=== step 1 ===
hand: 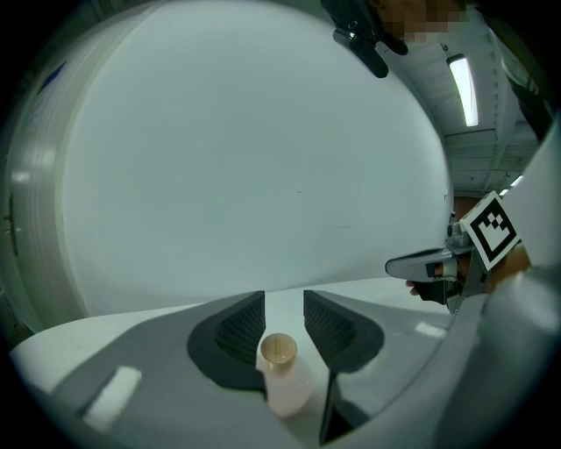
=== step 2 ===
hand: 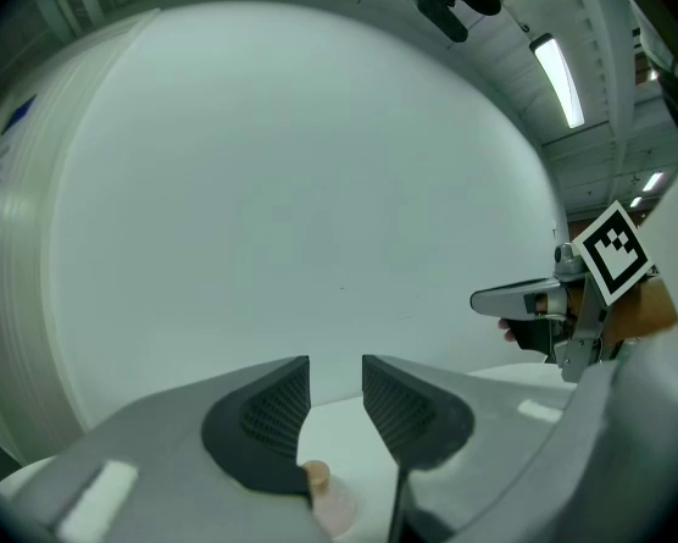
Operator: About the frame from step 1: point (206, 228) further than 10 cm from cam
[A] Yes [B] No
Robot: [A]
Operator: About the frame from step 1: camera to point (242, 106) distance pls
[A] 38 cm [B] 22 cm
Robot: [B]
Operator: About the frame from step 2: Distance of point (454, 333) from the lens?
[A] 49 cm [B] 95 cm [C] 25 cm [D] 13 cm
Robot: [A]
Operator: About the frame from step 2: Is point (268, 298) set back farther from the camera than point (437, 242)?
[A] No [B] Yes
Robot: [A]
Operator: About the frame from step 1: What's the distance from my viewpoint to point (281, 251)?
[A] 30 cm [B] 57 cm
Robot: [A]
